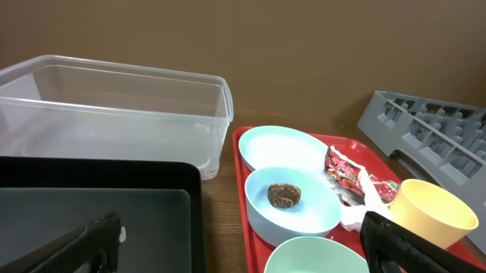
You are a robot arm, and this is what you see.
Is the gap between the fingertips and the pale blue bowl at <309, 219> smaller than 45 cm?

yes

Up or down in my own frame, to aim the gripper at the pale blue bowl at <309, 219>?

down

